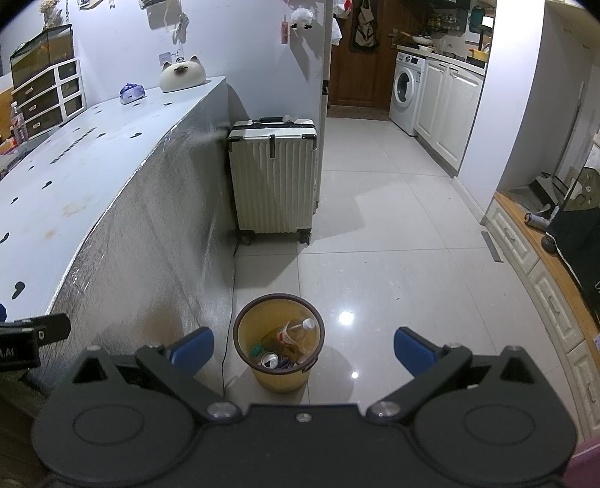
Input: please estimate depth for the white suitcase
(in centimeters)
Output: about 109.4 cm
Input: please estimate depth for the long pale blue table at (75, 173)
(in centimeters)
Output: about 37.6 cm
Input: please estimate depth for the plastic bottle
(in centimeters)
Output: about 80.0 cm
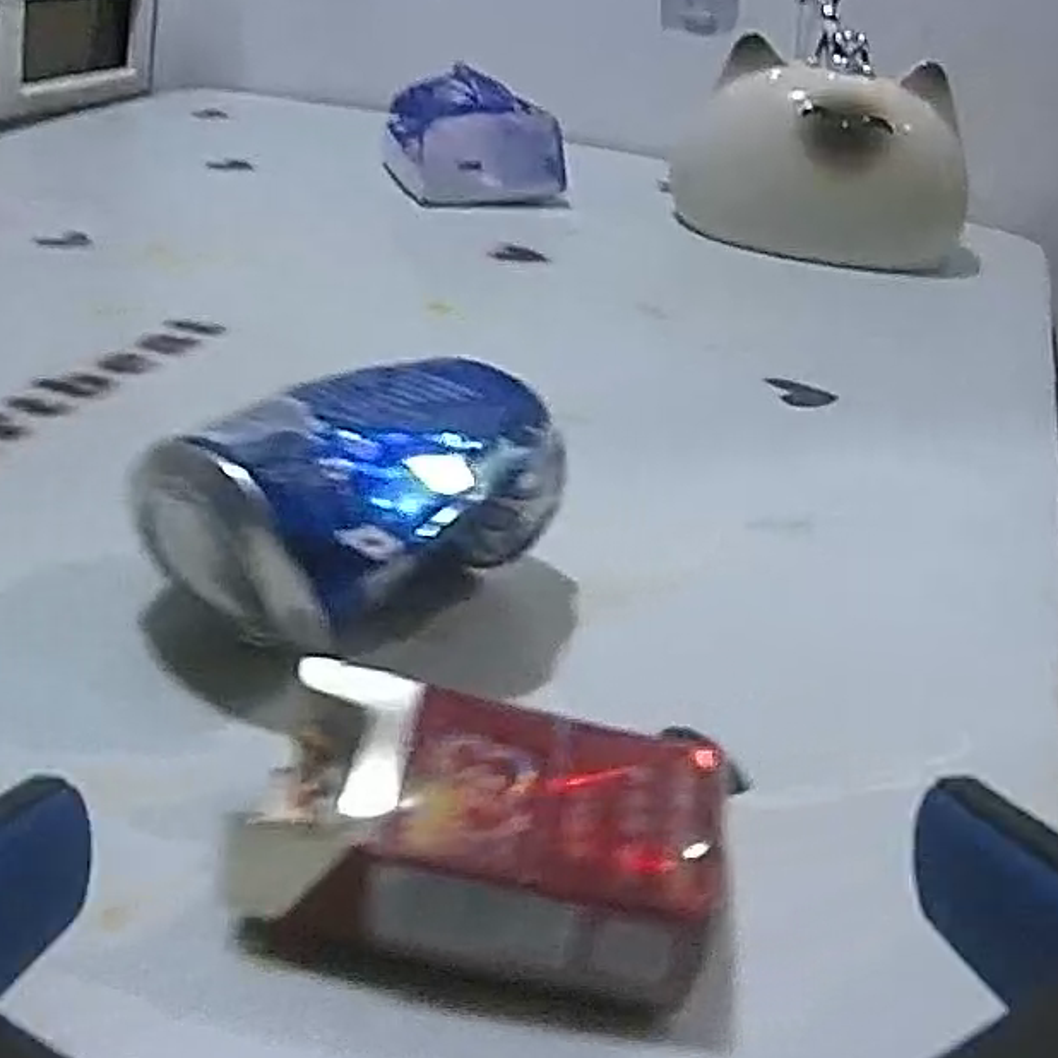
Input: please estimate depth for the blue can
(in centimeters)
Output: about 28.8 cm
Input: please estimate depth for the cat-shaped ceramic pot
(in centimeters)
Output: about 67.4 cm
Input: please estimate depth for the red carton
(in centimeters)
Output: about 21.6 cm
